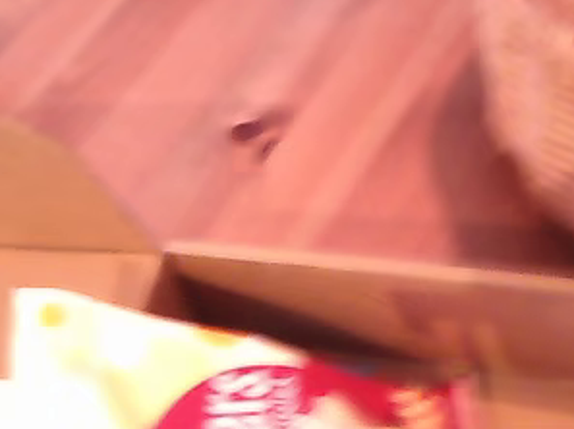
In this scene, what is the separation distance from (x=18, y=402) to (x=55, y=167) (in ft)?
0.26

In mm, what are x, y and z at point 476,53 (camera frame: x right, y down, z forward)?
(89, -75, 424)

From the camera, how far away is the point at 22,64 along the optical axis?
0.50 meters

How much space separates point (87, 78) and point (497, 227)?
24.1cm

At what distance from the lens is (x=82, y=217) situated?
30.5cm

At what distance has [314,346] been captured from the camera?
0.33 m

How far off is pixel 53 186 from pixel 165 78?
7.15 inches

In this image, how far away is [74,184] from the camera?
0.29 metres

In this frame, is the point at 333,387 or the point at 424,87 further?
the point at 424,87

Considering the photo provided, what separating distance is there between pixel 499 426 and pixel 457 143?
0.446 ft

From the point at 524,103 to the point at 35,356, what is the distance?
0.18 meters

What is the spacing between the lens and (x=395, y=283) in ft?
0.93

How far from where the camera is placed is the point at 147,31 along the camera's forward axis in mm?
492

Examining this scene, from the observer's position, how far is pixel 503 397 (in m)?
0.31

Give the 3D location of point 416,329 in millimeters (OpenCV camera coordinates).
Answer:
(45, 40, 303)

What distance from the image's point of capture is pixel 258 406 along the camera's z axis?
268mm

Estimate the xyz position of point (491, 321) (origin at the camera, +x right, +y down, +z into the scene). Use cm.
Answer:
(6.7, 3.5, 28.6)

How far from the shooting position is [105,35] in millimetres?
500

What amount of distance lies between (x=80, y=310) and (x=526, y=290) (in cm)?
13.7

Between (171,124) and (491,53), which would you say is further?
(171,124)

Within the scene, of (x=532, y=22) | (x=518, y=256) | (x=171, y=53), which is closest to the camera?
(x=532, y=22)

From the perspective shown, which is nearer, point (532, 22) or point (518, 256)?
point (532, 22)

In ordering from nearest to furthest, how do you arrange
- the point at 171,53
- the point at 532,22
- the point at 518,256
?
the point at 532,22
the point at 518,256
the point at 171,53
